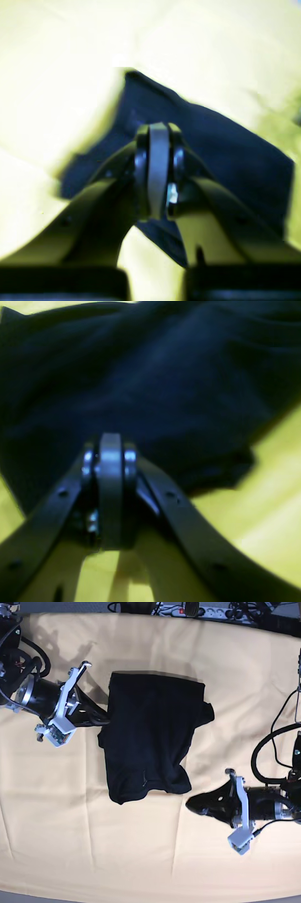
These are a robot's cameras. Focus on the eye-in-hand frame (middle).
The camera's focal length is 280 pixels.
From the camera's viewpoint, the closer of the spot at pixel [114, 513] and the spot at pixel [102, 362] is the spot at pixel [114, 513].
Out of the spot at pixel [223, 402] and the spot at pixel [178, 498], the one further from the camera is the spot at pixel [223, 402].
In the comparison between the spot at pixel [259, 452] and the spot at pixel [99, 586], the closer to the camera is the spot at pixel [99, 586].
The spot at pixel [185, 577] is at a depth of 6.2 centimetres.
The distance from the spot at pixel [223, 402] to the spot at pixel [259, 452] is 5.6 centimetres.
